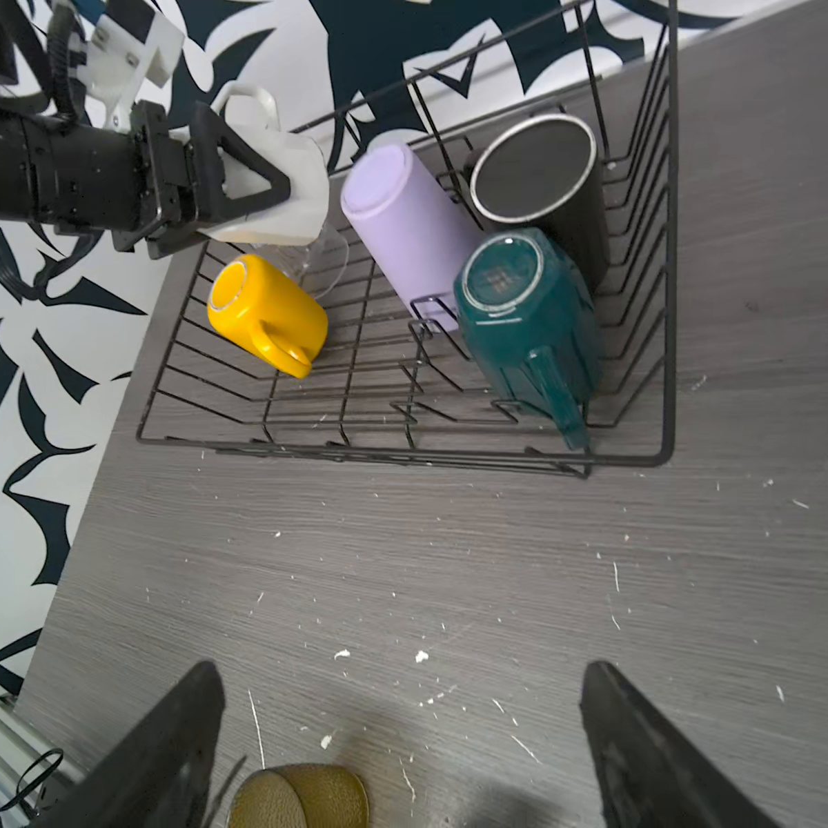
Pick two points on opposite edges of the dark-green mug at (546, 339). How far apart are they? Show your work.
True size ≈ 7.8 cm
Opposite edges: (475, 359), (598, 325)
Apparent size = √((598 - 475)² + (359 - 325)²) = 128 px
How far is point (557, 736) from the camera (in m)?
0.29
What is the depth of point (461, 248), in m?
0.35
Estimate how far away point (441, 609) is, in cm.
35.9
